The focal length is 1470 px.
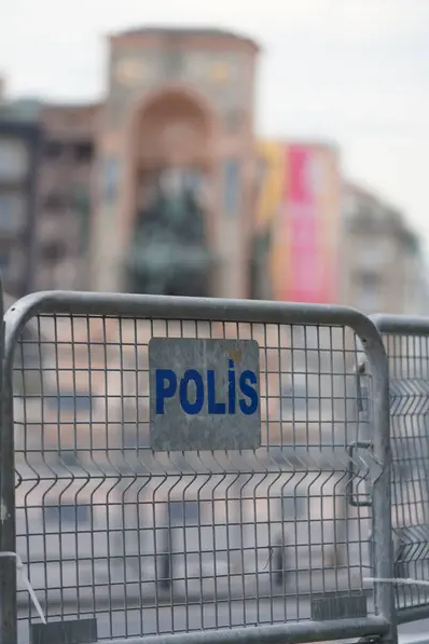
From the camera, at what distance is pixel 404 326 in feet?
17.2

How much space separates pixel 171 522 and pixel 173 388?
0.40 metres

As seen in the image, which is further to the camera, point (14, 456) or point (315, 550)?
point (315, 550)

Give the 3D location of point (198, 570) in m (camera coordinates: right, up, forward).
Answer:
(-0.05, -0.74, 4.41)

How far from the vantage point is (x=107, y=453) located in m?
4.20

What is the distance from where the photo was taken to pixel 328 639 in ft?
15.3

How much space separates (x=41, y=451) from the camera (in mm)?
4133

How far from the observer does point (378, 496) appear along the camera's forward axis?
16.0 feet

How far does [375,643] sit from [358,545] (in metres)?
0.32

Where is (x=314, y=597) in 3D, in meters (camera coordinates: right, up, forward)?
(0.32, -0.88, 4.72)

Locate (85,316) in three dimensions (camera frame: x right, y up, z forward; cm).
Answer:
(-37, 2, 423)

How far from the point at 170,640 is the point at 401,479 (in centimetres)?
126

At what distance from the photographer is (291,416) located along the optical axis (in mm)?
4695

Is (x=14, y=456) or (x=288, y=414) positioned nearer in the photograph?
(x=14, y=456)

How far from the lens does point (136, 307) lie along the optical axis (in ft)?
14.1

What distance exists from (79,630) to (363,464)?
4.10ft

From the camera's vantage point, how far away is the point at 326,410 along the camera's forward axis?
479cm

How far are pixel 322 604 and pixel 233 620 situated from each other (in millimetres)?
291

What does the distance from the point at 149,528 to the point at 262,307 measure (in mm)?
800

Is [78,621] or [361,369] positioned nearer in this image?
[78,621]

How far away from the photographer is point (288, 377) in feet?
15.4
